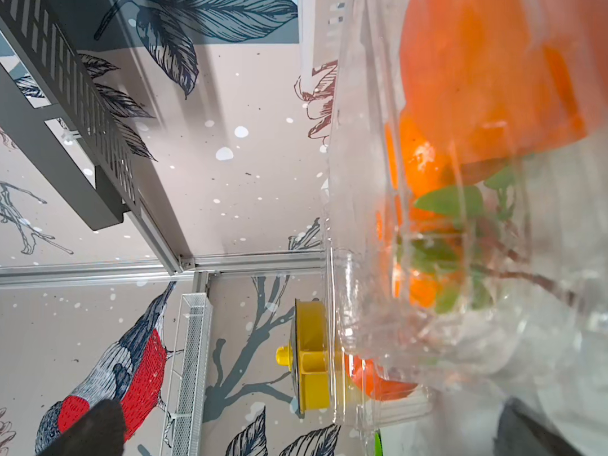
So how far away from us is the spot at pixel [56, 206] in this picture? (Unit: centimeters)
About 75.2 centimeters.

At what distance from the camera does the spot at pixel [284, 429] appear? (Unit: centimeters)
About 79.8 centimeters.

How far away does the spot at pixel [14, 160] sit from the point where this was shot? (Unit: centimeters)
About 64.5 centimeters.

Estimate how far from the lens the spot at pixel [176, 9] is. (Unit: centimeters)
About 43.9 centimeters.

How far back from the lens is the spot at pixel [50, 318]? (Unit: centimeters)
About 90.0 centimeters.

